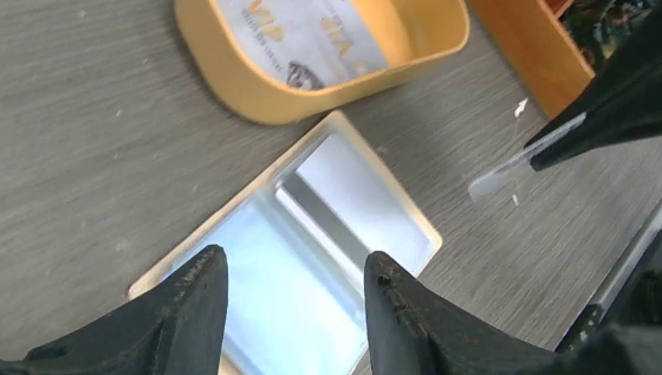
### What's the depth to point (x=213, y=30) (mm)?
233 millimetres

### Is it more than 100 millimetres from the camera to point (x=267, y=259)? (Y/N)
Y

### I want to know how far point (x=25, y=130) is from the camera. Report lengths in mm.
206 millimetres

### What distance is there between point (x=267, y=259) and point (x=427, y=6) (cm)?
22.2 centimetres

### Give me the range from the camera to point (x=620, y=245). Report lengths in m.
0.445 metres

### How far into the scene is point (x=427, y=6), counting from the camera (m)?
0.362 metres

